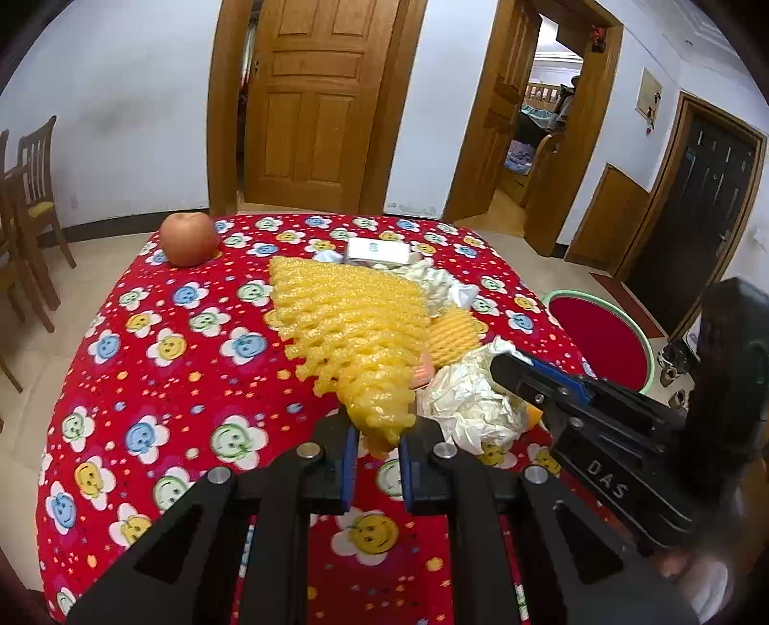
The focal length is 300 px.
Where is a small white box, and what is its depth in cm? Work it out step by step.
Position in the image: (361, 250)
Edges: (345, 249), (409, 253)
Size in the image = √((409 − 345)² + (253 − 249)²) = 64 px
Real size ≈ 5.0 cm
Depth = focal length × real size ÷ size in the image = 300 × 5.0 ÷ 64 = 23.4 cm
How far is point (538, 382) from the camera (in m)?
0.138
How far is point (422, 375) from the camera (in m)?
0.183
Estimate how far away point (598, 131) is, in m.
1.268
